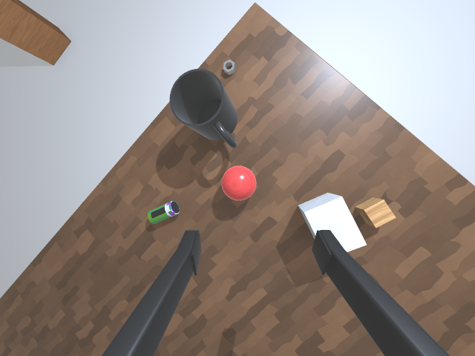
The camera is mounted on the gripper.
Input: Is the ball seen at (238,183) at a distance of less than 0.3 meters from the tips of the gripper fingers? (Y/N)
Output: Y
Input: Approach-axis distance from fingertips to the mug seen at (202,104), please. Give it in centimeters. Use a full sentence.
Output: Only counting the approach direction, the mug seen at (202,104) is forward of the fingertip plane by 25.6 centimeters.
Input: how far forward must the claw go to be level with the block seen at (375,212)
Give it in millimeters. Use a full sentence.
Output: The approach-axis offset between the TCP and the block seen at (375,212) is 104 millimeters.
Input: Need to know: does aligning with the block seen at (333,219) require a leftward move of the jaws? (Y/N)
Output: N
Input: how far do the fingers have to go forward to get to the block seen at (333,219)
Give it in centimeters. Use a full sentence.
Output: Along where the gripper points, the separation between its tips and the block seen at (333,219) is 8.1 centimeters.
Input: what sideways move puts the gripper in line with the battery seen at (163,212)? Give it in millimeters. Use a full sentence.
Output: Compared with the fingertips, the battery seen at (163,212) sits off to the side by 146 millimeters to the left.
